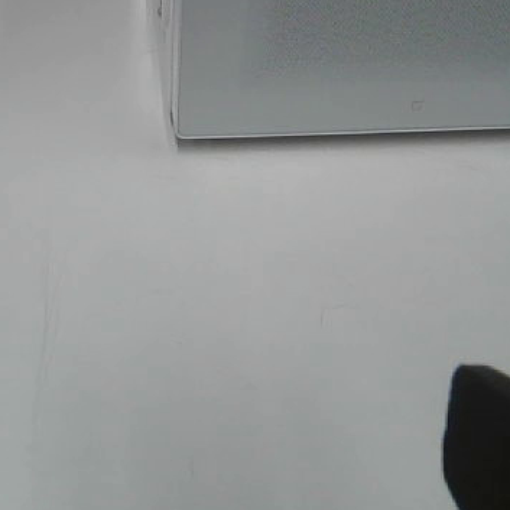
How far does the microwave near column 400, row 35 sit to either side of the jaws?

0.16 meters right

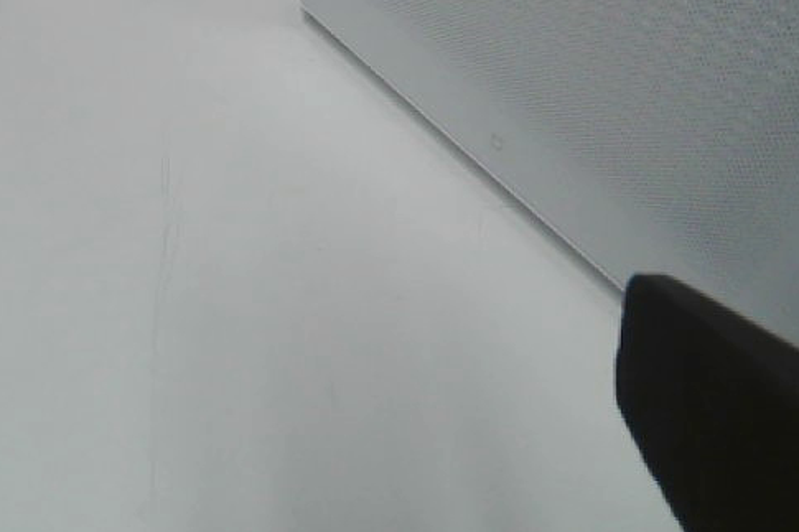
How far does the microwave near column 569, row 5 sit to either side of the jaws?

0.12 meters right

